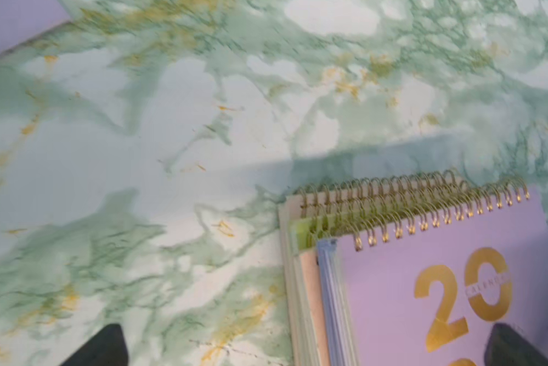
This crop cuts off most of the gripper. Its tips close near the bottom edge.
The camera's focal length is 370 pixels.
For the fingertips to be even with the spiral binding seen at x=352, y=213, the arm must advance 12.5 cm.
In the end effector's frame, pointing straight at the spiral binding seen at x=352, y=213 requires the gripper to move down.
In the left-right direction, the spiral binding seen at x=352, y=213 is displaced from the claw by 3.4 cm right.
